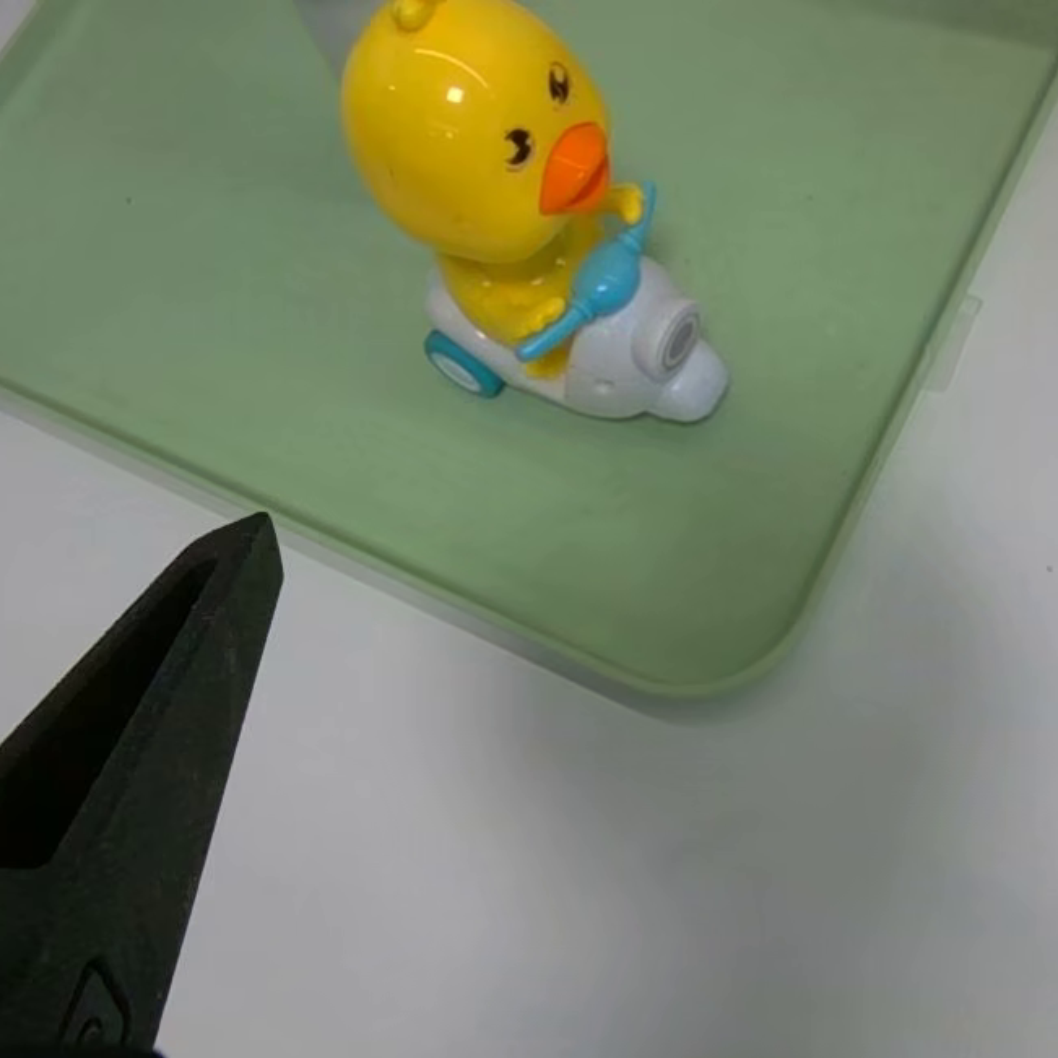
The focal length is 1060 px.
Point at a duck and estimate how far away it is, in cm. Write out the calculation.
Position in the image: (473, 108)
Edge pixels: (394, 222), (584, 69)
Size in the image = sqrt((584 - 394)^2 + (222 - 69)^2) = 244 px
Real size: about 5.1 cm
Depth = focal length * real size / size in the image = 1060 * 5.1 / 244 = 22.2 cm
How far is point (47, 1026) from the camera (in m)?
0.069
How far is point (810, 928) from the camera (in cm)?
24.5
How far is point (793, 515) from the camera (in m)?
0.278
